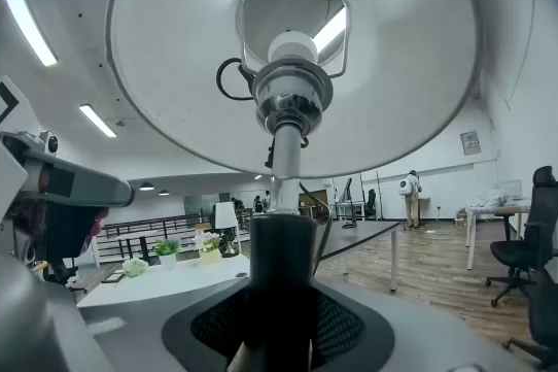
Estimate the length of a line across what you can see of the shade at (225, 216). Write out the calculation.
Actual span ≈ 16.9 cm
Opposite edges: (225, 202), (225, 228)
Apparent span = 228 − 202 = 26 px
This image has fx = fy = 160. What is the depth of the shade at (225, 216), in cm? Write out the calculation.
Depth = focal length × actual span / apparent span = 160 × 16.9 / 26 = 104.0 cm
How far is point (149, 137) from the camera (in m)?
3.181
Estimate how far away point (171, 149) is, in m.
3.493
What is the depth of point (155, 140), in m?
3.274
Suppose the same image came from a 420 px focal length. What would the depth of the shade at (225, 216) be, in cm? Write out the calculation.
Depth = focal length × actual span / apparent span = 420 × 16.9 / 26 = 273.0 cm
